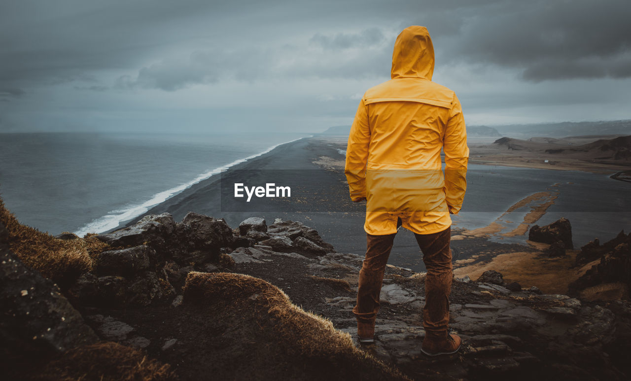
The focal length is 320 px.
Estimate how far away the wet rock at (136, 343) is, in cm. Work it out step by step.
Opposite edges: (122, 341), (149, 344)
True size ≈ 23.7 cm
Apparent size = √((149 - 122)² + (344 - 341)²) = 27 px
Depth = focal length · true size / apparent size = 320 · 23.7 / 27 = 280.9 cm
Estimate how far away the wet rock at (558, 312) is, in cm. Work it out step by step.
Opposite edges: (544, 310), (576, 312)
True size ≈ 39.8 cm
Apparent size = √((576 - 544)² + (312 - 310)²) = 32 px
Depth = focal length · true size / apparent size = 320 · 39.8 / 32 = 398.0 cm
